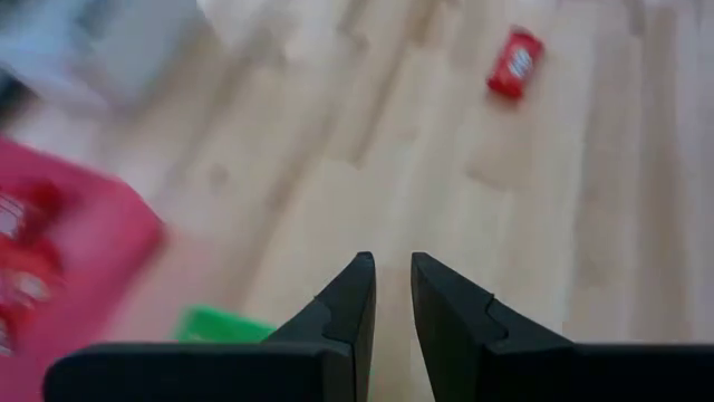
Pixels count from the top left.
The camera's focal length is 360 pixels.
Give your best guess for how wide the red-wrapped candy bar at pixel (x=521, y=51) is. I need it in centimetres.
3.3
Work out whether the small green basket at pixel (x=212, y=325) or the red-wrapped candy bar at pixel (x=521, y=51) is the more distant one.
red-wrapped candy bar
